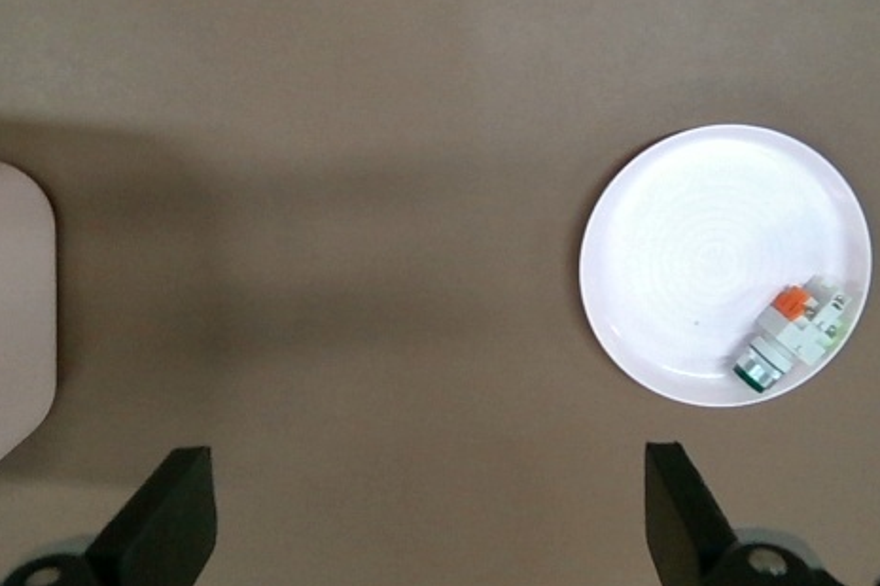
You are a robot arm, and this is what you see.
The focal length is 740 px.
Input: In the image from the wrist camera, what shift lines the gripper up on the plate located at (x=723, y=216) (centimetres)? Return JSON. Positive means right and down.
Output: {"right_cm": 17.5, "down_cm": -0.7}
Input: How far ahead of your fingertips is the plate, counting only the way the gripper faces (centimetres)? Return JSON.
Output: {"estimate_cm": 31.6}
